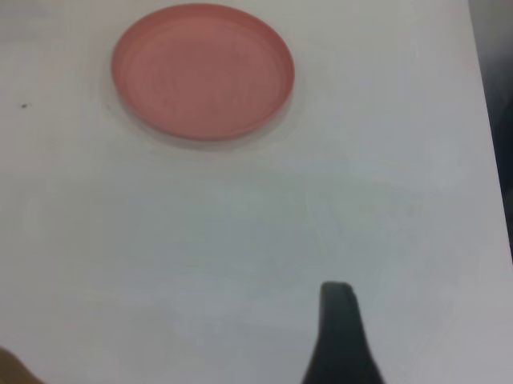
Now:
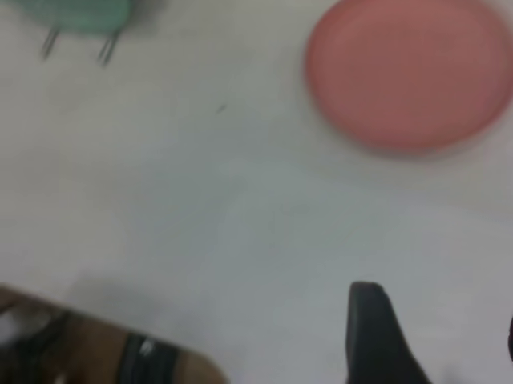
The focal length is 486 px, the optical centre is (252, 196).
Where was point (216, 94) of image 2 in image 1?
[22, 93]
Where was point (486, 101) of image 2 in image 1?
[266, 107]
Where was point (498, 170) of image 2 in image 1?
[277, 158]
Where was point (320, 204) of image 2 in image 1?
[130, 189]
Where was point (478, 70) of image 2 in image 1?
[259, 84]
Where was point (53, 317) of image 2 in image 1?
out of view
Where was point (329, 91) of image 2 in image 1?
[137, 95]
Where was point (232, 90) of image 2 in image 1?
[39, 90]
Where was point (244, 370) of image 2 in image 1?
[51, 348]
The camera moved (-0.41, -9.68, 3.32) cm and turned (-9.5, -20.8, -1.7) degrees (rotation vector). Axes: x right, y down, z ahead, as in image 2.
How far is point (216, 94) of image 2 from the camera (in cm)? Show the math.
Match in image 1: (22, 93)
Lens distortion: small
Corrected for the turn = (22, 93) rotated by (9.5, 20.8, 1.7) degrees = (212, 15)
Shift in y = 15 - 94 = -79 px
Pixels from centre = 15 - 196 = -181 px
Depth = (focal length * move down - pixels from centre * move ahead) / shift = (486 * (-9.68) - (-181) * 3.32) / (-79) = (-4704.48 - (-600.92)) / (-79) = -4103.56 / (-79) = 51.9 cm
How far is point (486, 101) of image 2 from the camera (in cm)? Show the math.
Match in image 1: (266, 107)
Lens distortion: small
Corrected for the turn = (266, 107) rotated by (9.5, 20.8, 1.7) degrees = (463, 11)
Shift in y = 11 - 101 = -90 px
Pixels from centre = 11 - 196 = -185 px
Depth = (focal length * move down - pixels from centre * move ahead) / shift = (486 * (-9.68) - (-185) * 3.32) / (-90) = (-4704.48 - (-614.2)) / (-90) = -4090.28 / (-90) = 45.4 cm
